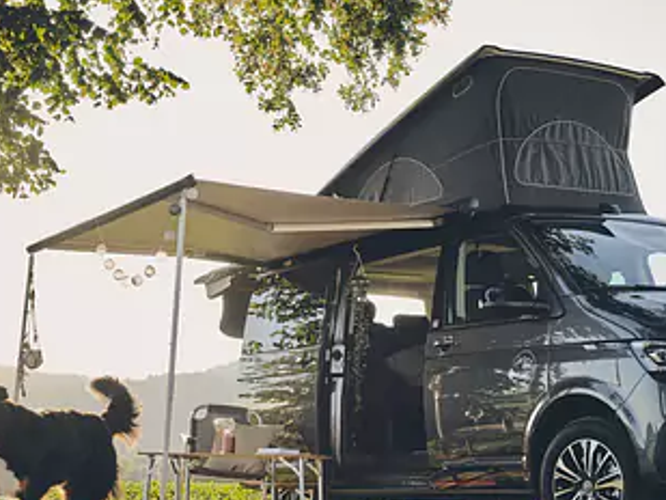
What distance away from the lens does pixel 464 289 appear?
300 inches

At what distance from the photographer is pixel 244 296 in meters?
10.3

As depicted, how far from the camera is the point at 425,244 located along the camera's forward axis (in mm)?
8090

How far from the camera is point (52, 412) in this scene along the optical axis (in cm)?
673

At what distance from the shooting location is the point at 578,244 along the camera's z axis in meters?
7.10

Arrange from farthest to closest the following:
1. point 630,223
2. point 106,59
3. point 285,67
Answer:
point 285,67, point 106,59, point 630,223

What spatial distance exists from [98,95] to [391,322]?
427 cm

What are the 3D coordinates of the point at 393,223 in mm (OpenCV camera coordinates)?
(458, -202, 8055)

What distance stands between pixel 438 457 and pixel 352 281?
1.76m

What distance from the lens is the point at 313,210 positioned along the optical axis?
26.8 feet

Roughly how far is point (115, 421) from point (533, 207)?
3243 mm

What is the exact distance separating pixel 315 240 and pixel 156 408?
11.5 feet

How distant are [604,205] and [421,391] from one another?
79.3 inches

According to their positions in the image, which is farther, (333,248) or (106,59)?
(106,59)

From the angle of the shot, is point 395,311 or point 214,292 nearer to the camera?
point 395,311

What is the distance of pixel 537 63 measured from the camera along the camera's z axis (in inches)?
330

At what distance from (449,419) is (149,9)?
6892 mm

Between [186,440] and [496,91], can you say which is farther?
[186,440]

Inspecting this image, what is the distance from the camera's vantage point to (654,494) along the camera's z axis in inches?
236

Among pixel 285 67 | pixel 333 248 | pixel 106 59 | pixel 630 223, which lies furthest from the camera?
pixel 285 67

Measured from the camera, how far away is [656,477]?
590 cm

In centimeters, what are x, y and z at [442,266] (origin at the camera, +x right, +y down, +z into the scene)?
(81, 12, 781)

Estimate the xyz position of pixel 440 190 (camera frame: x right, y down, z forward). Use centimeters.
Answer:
(86, -47, 846)
